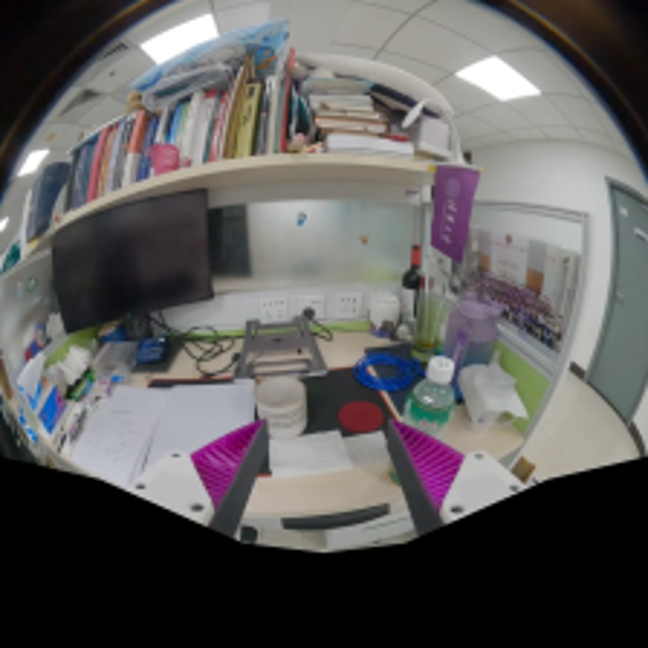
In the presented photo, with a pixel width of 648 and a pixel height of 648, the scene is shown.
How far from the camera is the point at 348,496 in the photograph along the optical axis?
0.304 metres

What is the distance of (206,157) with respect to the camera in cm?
41.8

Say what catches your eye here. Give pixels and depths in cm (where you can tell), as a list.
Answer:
- wire basket (279, 348)
- tall purple bottle (472, 325): 41.8 cm
- white cup (287, 403)
- white box (493, 391): 35.0 cm
- dark monitor (131, 261): 51.5 cm
- green-tinted bottle (432, 394): 24.5 cm

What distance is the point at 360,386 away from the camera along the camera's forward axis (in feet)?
1.832

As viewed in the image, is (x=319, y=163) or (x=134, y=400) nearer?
(x=319, y=163)

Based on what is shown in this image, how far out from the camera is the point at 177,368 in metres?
0.609

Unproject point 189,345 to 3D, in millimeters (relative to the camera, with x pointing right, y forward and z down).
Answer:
(-430, 723, 71)

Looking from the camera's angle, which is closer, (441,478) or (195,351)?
(441,478)

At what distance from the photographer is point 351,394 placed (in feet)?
1.735

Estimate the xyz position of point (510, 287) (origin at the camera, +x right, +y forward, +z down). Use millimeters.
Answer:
(364, 394, -69)

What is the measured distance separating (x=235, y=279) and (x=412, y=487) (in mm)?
746

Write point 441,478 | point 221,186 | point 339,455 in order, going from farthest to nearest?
point 221,186 > point 339,455 > point 441,478

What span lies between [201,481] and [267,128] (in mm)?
585

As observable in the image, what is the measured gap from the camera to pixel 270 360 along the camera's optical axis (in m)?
0.657

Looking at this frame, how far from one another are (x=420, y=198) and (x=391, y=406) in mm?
623

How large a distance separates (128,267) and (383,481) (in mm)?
757

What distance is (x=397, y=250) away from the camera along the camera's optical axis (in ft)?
2.535

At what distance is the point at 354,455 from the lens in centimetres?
37.8
